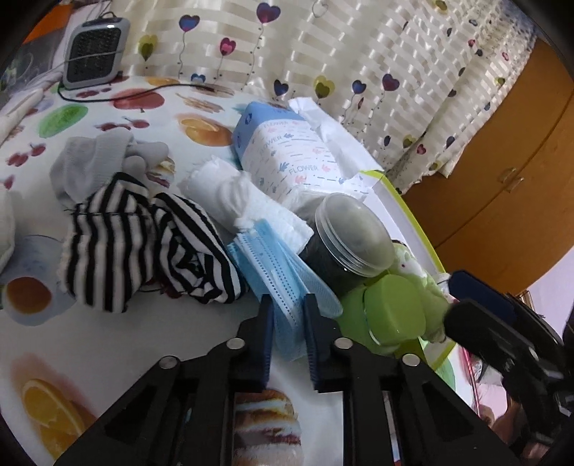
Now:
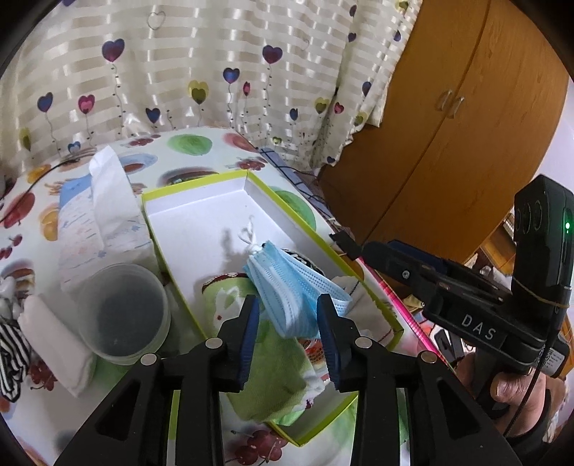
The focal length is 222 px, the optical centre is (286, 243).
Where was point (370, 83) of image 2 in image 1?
[453, 138]
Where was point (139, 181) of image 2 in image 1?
hidden
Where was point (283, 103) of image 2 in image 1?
[382, 127]
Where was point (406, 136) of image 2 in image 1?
[467, 194]
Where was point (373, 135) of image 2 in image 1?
[439, 183]
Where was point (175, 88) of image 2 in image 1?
[307, 74]
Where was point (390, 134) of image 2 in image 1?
[452, 188]
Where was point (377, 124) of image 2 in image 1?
[446, 175]
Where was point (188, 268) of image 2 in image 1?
hidden
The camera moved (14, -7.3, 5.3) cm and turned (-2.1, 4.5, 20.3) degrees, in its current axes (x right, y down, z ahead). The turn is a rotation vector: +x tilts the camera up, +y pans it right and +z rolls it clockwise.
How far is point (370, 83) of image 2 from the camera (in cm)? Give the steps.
In image 1: (453, 138)
Lens distortion: too large to triangulate
Depth ≈ 62.2 cm
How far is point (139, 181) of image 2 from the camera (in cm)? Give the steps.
In image 1: hidden, so can't triangulate
Depth ≈ 26.6 cm
